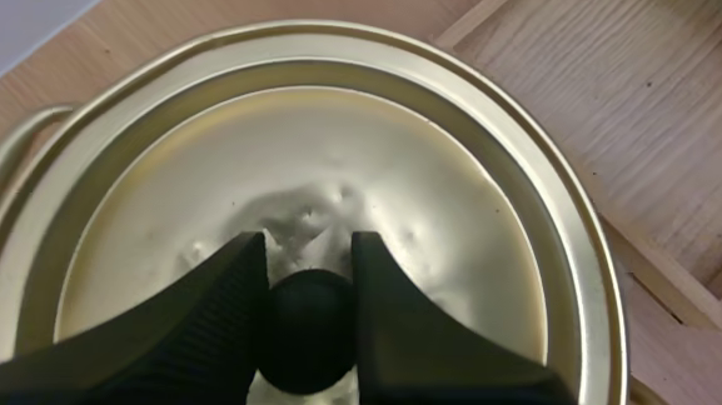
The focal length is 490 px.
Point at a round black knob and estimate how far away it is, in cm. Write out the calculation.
Location: (309, 338)
Opposite edges: (306, 270), (306, 394)
Size in the image = 394 − 270 = 124 px
Actual size ≈ 2.8 cm
Depth = focal length × actual size ÷ size in the image = 490 × 2.8 ÷ 124 = 11.1 cm
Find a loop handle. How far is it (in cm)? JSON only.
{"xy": [9, 160], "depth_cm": 14.4}
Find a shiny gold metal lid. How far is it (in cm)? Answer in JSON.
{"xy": [328, 144], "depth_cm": 14.7}
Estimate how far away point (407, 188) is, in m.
0.145
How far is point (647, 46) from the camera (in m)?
0.228
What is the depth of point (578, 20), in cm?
23.3
